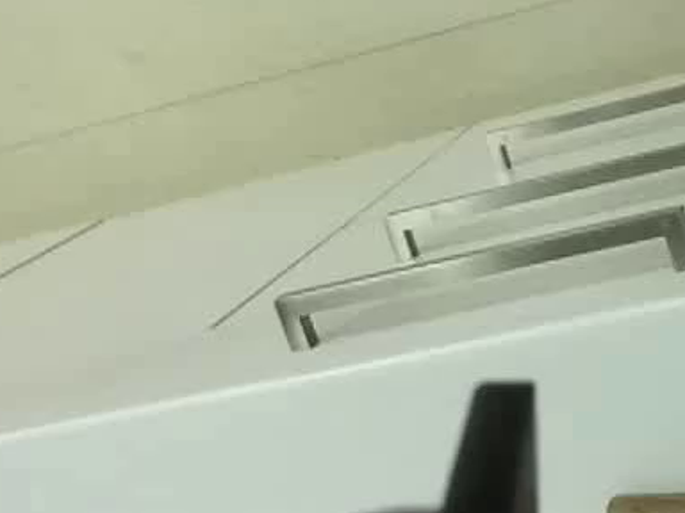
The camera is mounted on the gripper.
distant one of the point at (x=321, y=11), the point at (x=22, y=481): point at (x=321, y=11)
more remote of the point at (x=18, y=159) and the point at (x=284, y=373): point at (x=18, y=159)
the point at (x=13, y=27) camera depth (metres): 1.7
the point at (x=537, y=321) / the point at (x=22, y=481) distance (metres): 0.3
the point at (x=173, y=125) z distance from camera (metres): 1.7
